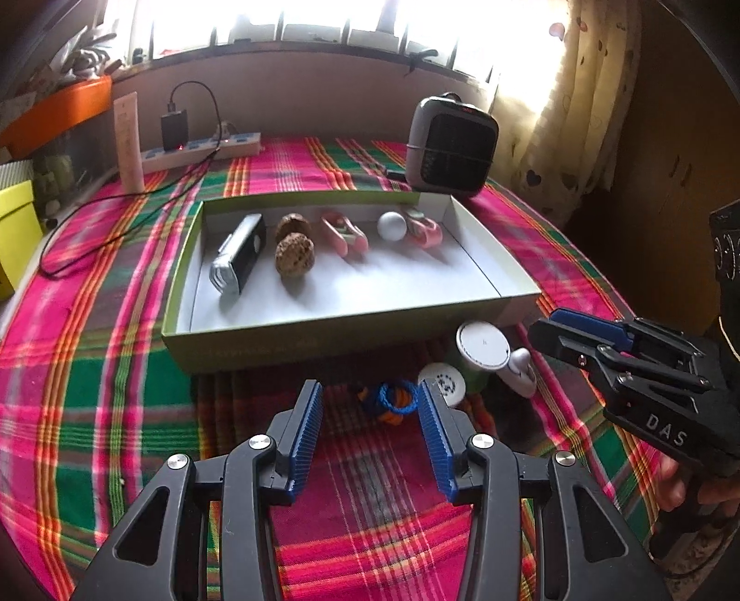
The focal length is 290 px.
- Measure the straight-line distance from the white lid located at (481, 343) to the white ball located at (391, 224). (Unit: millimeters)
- approx. 135 mm
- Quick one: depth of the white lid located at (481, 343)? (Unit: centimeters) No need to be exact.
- approx. 15 cm
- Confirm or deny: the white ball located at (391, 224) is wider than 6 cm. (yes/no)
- no
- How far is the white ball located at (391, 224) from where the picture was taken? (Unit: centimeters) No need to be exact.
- approx. 24 cm
